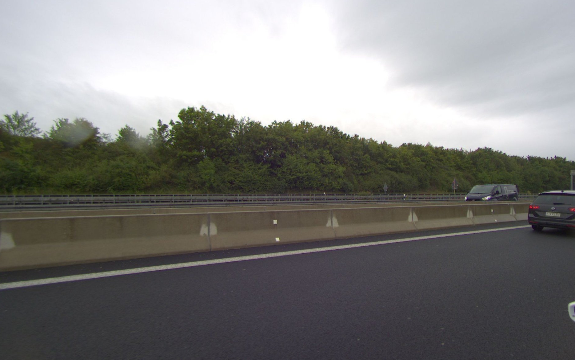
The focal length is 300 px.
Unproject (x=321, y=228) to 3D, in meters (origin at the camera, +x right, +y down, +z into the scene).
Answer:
(0.95, 1.29, 8.32)

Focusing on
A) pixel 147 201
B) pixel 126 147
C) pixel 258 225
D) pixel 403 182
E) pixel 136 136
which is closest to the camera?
pixel 258 225

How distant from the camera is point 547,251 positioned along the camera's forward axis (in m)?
7.03

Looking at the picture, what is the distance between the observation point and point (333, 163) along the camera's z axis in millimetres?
55115

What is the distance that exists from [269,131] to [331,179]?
13.6 metres

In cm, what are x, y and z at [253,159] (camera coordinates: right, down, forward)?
(-553, -333, 5036)

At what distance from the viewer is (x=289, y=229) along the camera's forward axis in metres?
7.85

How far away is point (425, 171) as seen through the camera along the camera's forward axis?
68.6 m

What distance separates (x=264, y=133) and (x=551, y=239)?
43.3 meters

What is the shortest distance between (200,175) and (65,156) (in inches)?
678

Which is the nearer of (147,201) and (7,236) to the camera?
(7,236)

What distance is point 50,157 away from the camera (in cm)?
4009

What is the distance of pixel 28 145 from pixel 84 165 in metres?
6.39

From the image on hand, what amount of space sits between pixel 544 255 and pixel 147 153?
4661cm

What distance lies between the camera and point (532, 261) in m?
5.95

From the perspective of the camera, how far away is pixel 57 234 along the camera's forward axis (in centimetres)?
547

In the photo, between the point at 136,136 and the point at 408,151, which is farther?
the point at 408,151

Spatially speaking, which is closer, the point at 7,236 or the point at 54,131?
the point at 7,236

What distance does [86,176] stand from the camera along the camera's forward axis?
37849mm

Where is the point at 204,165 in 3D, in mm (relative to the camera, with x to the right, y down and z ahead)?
(-12199, -2047, 44866)

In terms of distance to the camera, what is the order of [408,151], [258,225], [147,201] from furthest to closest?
1. [408,151]
2. [147,201]
3. [258,225]

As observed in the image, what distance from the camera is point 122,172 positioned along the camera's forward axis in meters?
39.8

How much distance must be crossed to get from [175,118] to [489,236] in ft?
157
